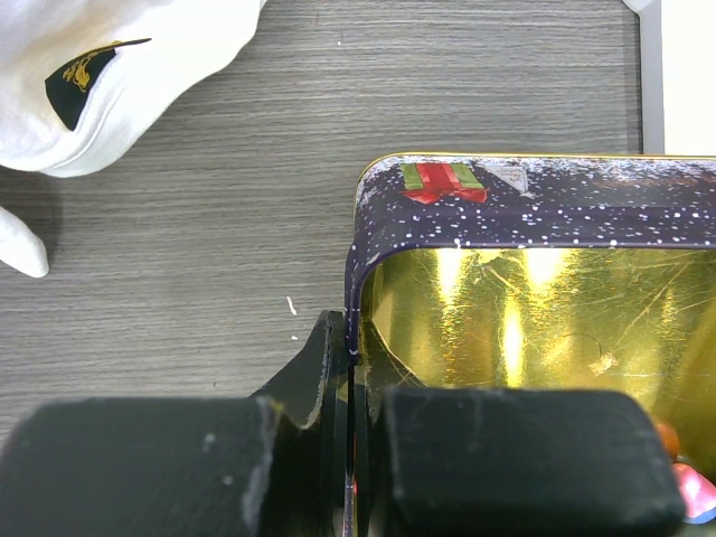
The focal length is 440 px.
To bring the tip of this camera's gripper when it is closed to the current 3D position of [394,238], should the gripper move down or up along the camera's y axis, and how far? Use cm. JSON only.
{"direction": "up", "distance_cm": 2.5}

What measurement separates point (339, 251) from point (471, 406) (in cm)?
21.0

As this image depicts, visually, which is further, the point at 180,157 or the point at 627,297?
the point at 180,157

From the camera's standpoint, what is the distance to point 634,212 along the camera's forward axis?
100 millimetres

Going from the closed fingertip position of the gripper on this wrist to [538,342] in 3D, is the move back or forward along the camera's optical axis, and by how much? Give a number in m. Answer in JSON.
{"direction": "forward", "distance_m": 0.028}

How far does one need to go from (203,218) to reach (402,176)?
15.1 cm

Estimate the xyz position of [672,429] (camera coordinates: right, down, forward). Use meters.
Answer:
(0.145, 0.073, 0.200)

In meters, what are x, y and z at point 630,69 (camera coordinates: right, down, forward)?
(0.158, -0.117, 0.252)

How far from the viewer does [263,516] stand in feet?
0.11

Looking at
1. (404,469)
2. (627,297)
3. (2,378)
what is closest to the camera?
(404,469)

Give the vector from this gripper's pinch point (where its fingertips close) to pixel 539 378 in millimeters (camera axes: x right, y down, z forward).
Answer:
(79, 27, 34)

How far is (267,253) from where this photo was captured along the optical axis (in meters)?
0.24

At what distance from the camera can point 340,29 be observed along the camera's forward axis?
24.0 cm

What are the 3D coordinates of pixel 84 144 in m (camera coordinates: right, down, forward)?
(-0.104, -0.048, 0.165)

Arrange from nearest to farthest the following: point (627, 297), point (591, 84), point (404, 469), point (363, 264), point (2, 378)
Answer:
point (404, 469) < point (363, 264) < point (627, 297) < point (2, 378) < point (591, 84)

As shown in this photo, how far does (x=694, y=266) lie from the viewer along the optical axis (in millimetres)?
169

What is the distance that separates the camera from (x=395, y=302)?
167 mm

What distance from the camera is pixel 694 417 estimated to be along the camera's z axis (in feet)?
0.64

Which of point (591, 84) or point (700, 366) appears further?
point (591, 84)

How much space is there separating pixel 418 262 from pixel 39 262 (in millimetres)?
190

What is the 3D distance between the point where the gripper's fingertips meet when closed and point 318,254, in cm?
9.8

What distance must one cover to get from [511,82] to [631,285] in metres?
0.14

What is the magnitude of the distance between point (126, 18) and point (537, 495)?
7.40 inches

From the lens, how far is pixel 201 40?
0.18 meters

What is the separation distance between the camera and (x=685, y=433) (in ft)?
0.65

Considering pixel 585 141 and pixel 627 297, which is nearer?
pixel 627 297

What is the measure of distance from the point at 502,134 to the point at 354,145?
8.5 centimetres
